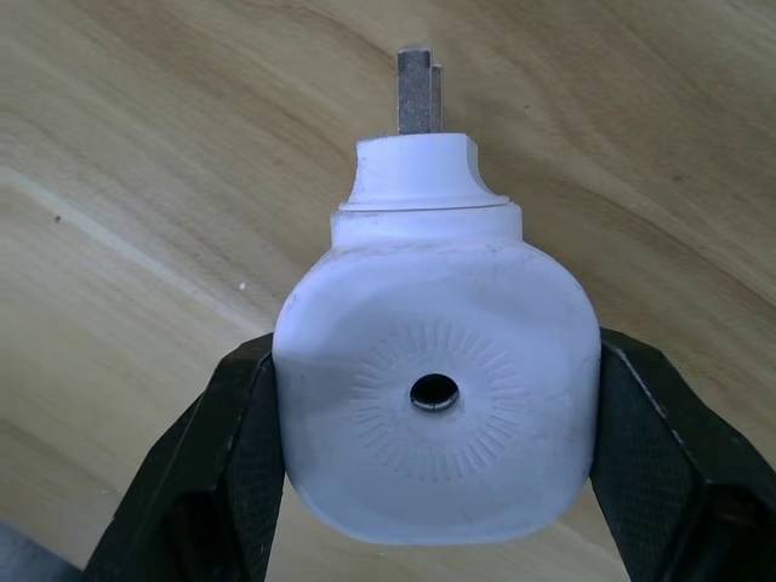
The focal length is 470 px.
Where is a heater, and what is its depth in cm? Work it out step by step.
Location: (437, 389)
Endpoints: (289, 295), (586, 295)
Span in pixels = 586 - 289 = 297 px
Physical span ~ 5.0 cm
Distance = focal length * physical span / span in pixels = 470 * 5.0 / 297 = 7.9 cm
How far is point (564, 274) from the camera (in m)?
0.077
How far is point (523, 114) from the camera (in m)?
0.113
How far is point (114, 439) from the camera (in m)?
0.147
